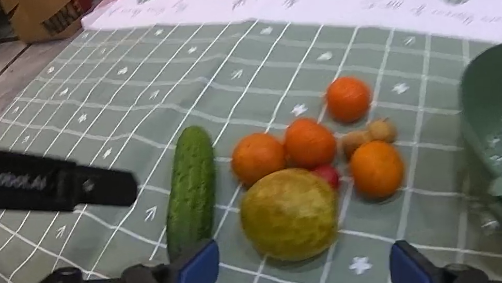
To grasp the big yellow-green fruit at (288, 211), what opening width is needed? Roughly is fine. 6 centimeters or so.
What distance separates the big yellow-green fruit at (288, 211) from the camera? Roughly is fine. It's about 24 centimeters away.
Roughly how far is the big yellow-green fruit at (288, 211) from the smaller tangerine at (309, 143) in the actual scene? Roughly is fine. Around 8 centimeters.
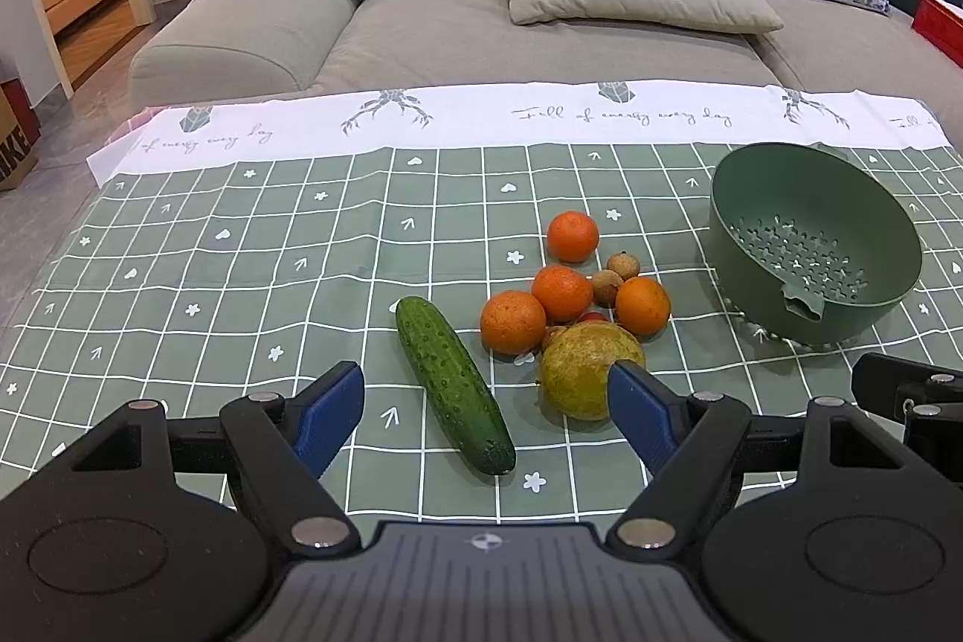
To grasp the cucumber at (464, 405), what opening width is needed? Roughly is fine. 4 centimeters or so.
What distance separates the green colander at (815, 250) from the camera? Roughly is fine. It's about 45 centimeters away.
Roughly how far is the small brown fruit at (621, 263) from the green colander at (815, 250) in the actual scene? Roughly is fine. Around 20 centimeters.
